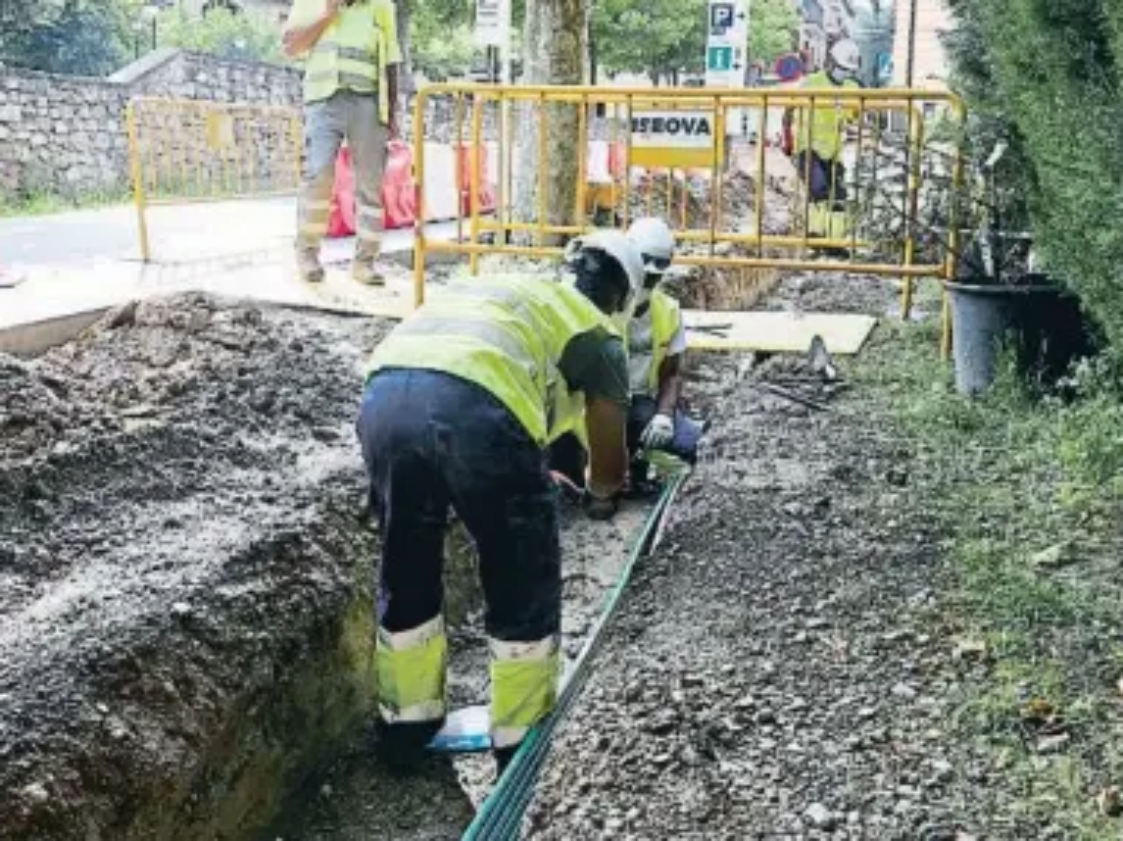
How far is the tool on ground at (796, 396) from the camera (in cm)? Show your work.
Edge pixels: (758, 382), (826, 411)
Physical span ≈ 36.1 cm
Span in the image = √((826 − 758)² + (411 − 382)²) = 74 px
Focal length ≈ 1260 px
Depth = focal length × physical span ÷ span in the image = 1260 × 36.1 ÷ 74 = 614.7 cm
